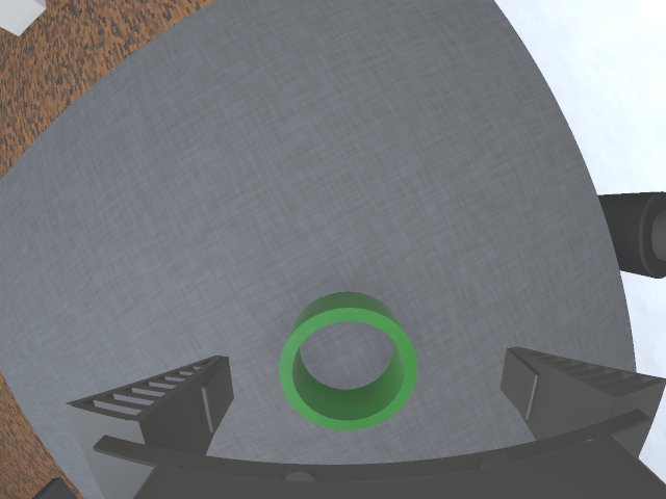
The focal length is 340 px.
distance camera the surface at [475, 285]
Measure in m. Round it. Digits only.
0.26

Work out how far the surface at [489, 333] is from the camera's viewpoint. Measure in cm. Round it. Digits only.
27

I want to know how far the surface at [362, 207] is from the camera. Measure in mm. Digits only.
258

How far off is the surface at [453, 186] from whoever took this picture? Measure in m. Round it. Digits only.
0.26

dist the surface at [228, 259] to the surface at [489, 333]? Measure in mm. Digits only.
224

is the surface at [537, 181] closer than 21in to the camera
yes

